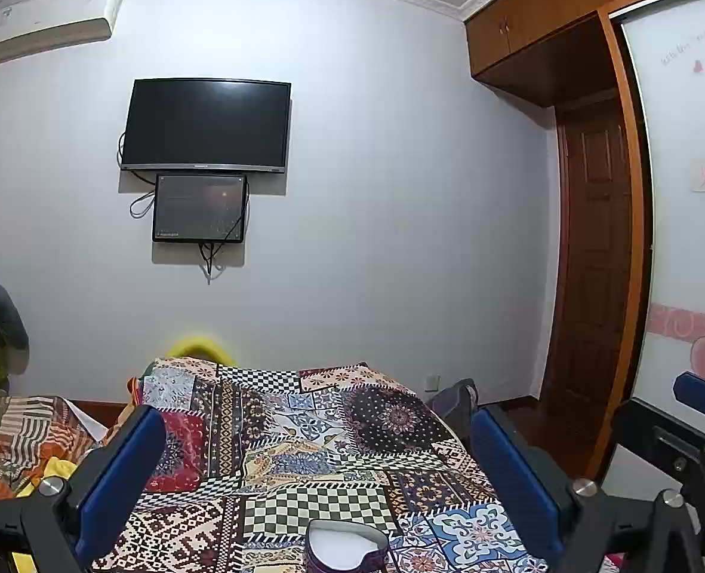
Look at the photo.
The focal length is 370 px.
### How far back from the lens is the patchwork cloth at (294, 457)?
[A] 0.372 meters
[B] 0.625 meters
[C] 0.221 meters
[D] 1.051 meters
[B] 0.625 meters

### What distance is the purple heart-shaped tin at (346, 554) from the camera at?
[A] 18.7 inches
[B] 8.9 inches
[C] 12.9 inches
[C] 12.9 inches

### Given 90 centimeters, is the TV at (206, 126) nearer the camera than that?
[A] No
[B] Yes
[A] No

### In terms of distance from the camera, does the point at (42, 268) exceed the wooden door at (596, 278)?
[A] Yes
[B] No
[B] No

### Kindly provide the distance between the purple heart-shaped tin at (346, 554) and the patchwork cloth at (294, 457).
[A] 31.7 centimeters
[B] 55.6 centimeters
[A] 31.7 centimeters

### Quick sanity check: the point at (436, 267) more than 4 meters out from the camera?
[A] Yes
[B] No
[B] No

